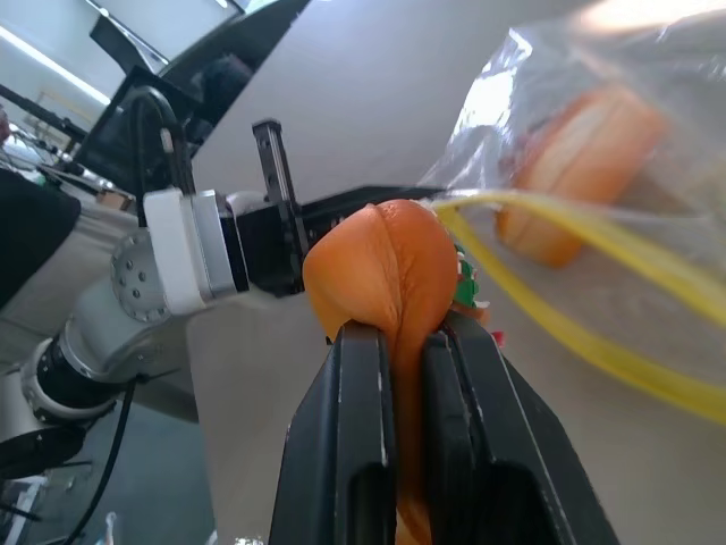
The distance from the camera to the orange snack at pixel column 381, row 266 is 81 millimetres.
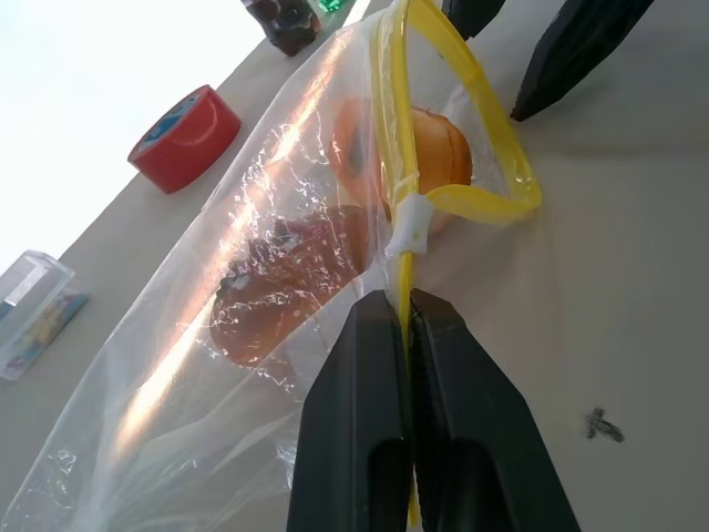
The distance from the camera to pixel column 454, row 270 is 167 millimetres.
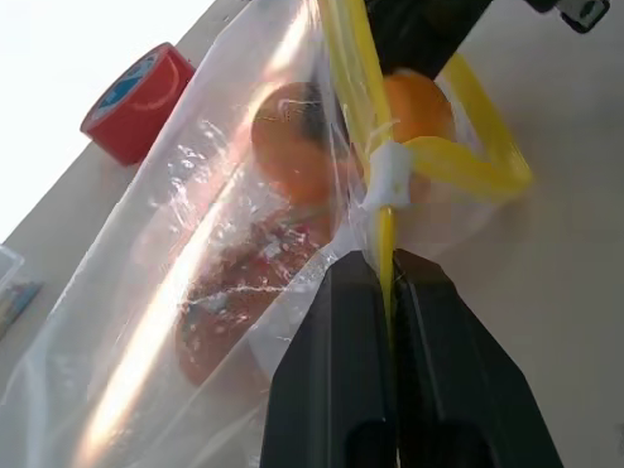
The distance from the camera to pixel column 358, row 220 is 95 millimetres.
